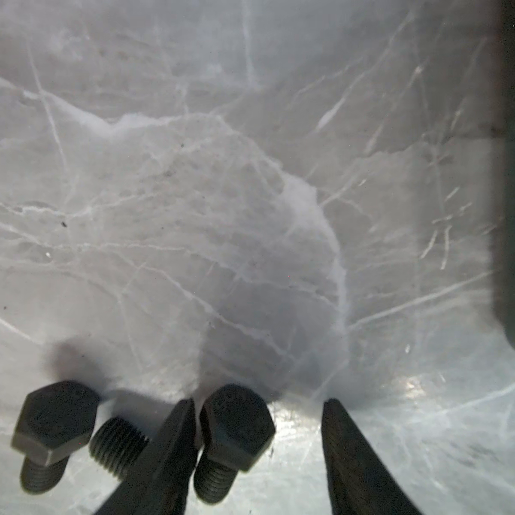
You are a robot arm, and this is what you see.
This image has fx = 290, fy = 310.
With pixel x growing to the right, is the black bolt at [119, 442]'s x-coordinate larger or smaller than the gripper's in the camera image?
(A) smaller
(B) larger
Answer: A
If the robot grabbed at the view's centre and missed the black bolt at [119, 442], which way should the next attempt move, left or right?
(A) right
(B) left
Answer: B
